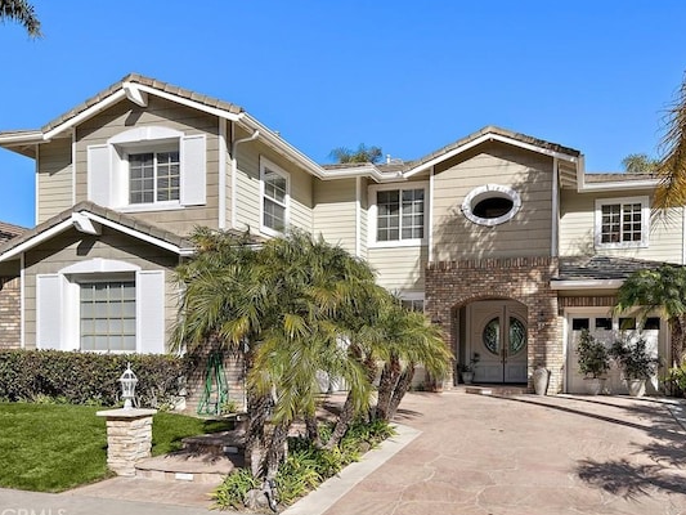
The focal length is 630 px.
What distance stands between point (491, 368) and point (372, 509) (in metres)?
12.5

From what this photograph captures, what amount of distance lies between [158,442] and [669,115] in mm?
8735

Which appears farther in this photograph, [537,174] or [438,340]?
[537,174]

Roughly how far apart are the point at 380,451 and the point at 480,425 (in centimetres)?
286

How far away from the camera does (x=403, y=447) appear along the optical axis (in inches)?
383

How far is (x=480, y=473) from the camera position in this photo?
27.8ft

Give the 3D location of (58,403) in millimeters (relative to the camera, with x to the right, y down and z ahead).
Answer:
(-5515, 2833, 12081)

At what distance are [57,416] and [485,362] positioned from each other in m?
12.3

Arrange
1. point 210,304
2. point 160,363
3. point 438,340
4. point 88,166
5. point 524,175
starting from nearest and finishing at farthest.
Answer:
point 210,304 → point 438,340 → point 160,363 → point 88,166 → point 524,175

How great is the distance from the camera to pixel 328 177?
17497 mm

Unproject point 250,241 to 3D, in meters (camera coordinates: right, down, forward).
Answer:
(-1.29, -0.23, 8.78)

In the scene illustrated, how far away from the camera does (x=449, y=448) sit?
977 cm

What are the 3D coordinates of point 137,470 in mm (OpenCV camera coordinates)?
(-2774, 2869, 8435)

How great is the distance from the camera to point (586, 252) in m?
18.1

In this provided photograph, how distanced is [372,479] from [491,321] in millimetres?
11670

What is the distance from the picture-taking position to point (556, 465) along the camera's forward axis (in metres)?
8.88

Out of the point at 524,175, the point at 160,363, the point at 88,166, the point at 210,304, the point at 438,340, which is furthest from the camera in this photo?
the point at 524,175

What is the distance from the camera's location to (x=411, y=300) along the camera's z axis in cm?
1787

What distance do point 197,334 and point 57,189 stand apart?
32.0 feet

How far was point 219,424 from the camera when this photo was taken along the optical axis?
35.8ft

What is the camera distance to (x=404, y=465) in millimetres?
8776

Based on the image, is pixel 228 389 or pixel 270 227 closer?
pixel 228 389

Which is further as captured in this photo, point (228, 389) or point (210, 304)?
point (228, 389)
